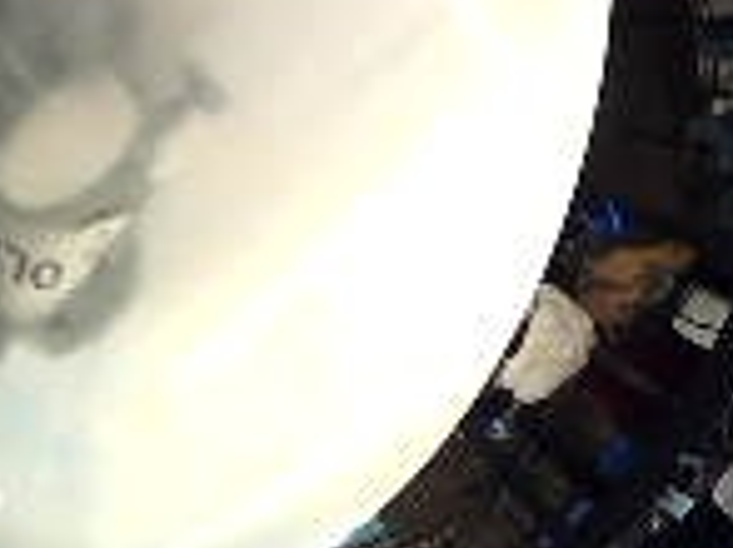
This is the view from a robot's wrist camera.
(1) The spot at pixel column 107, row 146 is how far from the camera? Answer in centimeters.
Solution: 8.8cm.
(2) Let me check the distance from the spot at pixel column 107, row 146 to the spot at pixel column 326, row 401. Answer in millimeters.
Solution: 130mm.
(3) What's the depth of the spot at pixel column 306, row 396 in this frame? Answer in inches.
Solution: 6.4in.
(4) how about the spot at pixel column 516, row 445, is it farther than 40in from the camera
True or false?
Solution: True.
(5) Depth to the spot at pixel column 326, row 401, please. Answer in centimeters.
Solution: 16.9cm.
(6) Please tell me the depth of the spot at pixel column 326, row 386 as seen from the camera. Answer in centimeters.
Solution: 16.4cm.
